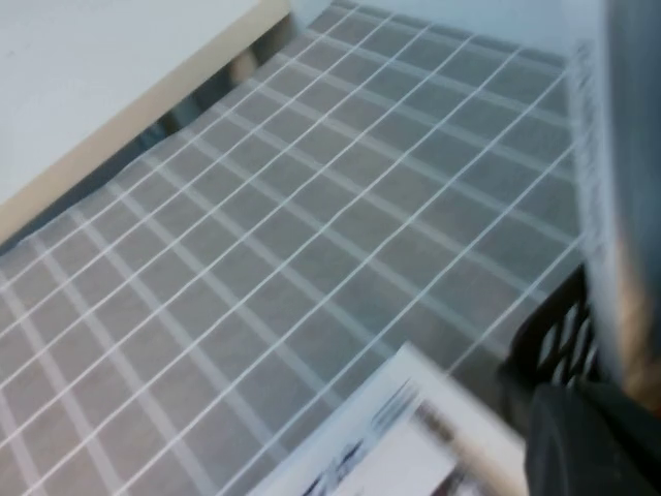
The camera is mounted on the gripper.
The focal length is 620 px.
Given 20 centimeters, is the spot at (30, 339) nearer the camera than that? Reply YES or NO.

NO

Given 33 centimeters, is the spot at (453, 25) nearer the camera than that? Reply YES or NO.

NO

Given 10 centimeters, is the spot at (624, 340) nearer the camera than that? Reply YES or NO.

NO

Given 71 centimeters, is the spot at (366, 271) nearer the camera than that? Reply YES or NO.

YES

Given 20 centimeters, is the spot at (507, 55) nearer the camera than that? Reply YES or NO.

NO

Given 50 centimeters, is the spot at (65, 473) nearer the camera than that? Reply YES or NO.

YES

